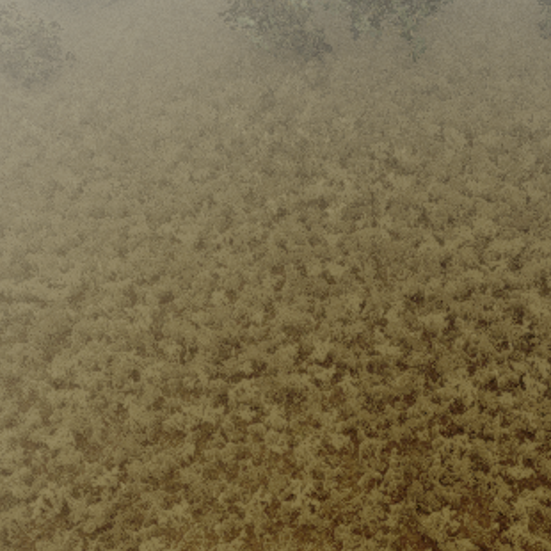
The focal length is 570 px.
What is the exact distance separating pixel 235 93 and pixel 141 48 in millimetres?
6025

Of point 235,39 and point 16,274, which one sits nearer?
point 16,274

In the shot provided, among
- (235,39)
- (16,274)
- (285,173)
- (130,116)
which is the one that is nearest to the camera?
(16,274)

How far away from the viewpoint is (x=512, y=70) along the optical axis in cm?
2063

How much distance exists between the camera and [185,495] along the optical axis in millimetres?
11352

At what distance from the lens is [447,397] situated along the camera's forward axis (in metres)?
11.8

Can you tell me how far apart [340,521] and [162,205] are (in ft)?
35.7

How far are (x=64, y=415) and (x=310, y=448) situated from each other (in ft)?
16.5

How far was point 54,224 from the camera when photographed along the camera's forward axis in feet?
56.7

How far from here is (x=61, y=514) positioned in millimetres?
11538

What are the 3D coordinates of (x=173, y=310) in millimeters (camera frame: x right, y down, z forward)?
(-2473, 841, 14796)

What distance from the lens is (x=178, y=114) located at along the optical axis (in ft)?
67.6

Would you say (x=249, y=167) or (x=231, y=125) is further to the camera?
(x=231, y=125)

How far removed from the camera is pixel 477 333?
41.9ft

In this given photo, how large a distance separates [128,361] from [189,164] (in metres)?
7.65

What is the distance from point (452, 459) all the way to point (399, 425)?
1.22 meters

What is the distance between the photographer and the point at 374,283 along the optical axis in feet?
46.3

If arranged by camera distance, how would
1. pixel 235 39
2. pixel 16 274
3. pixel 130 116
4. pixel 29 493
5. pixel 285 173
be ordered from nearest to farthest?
1. pixel 29 493
2. pixel 16 274
3. pixel 285 173
4. pixel 130 116
5. pixel 235 39

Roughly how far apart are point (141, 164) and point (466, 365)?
486 inches

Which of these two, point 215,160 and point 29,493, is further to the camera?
point 215,160

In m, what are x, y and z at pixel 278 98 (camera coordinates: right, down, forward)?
(0.18, -6.50, 20.72)

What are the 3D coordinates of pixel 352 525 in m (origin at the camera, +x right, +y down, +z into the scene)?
(1.43, 4.45, 10.24)

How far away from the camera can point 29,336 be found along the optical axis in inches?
553
